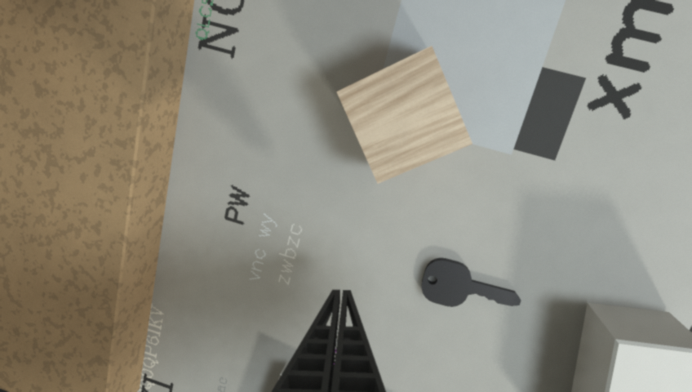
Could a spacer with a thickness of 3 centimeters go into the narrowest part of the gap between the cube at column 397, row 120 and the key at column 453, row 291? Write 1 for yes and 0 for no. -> 1
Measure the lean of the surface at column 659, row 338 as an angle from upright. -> 0 deg
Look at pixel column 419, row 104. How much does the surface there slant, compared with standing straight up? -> 90 deg
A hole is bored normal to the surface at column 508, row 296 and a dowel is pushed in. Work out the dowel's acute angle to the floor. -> 89 deg
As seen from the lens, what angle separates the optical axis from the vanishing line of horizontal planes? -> 74 deg
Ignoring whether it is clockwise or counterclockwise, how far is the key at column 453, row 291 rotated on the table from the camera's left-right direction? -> 12 deg
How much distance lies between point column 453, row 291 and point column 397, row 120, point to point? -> 8 centimeters
